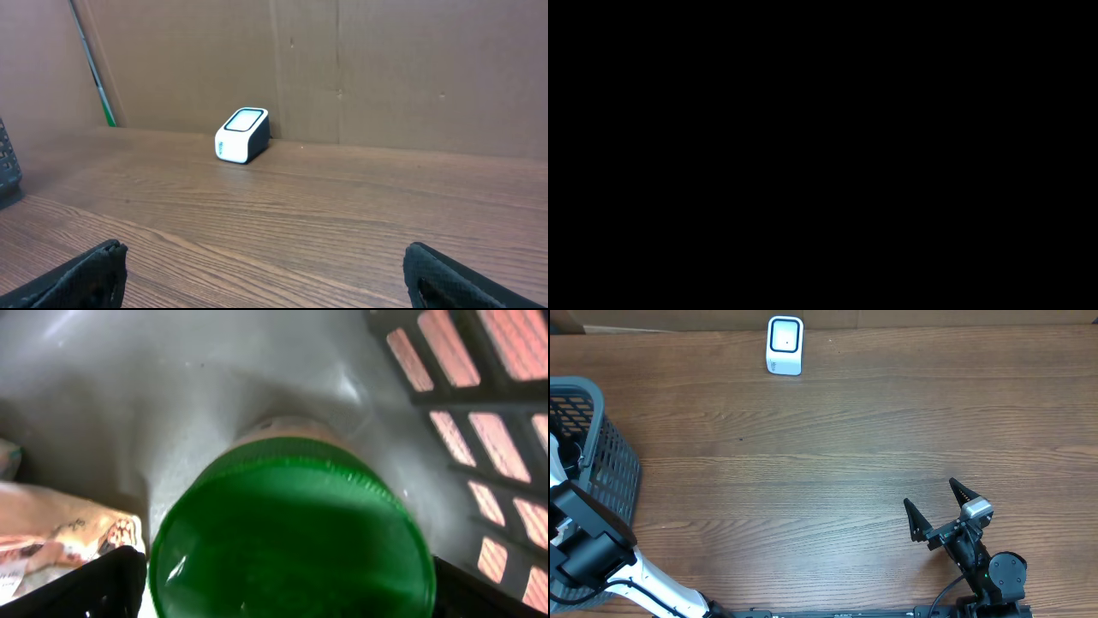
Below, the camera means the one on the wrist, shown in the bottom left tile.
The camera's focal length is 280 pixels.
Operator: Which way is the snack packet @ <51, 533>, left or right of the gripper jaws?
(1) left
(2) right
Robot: (1) left
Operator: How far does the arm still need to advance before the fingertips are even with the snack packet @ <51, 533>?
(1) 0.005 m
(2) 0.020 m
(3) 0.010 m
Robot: (2) 0.020 m
